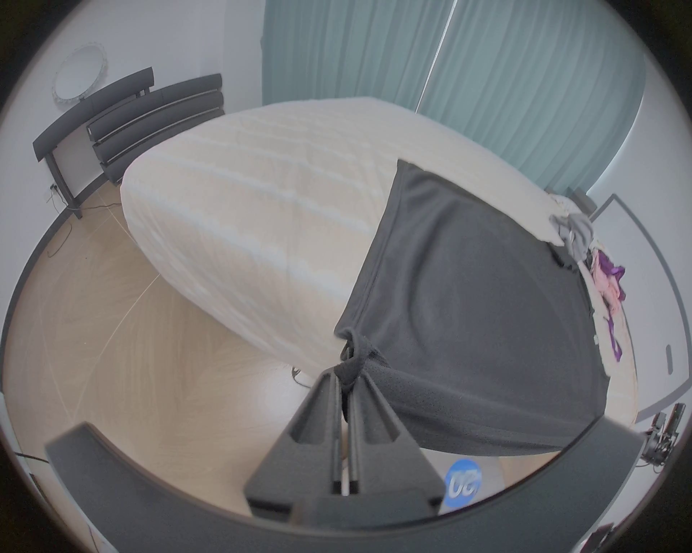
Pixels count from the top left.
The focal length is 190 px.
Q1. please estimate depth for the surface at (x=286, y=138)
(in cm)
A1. Approx. 29.3 cm.

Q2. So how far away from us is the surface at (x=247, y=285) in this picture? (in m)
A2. Approx. 0.181 m.

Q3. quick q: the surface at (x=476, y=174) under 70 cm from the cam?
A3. Yes.

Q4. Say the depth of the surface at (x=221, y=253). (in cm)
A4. Approx. 17.3 cm.

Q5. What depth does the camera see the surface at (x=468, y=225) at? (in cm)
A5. Approx. 24.3 cm.

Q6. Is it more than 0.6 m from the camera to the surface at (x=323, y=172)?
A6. No.

